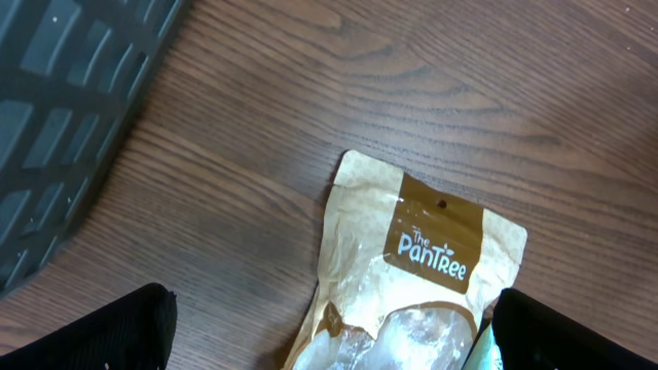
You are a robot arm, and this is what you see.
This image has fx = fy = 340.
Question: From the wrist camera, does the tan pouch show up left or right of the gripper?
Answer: Right.

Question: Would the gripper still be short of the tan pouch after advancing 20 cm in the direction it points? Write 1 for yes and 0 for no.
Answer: 0

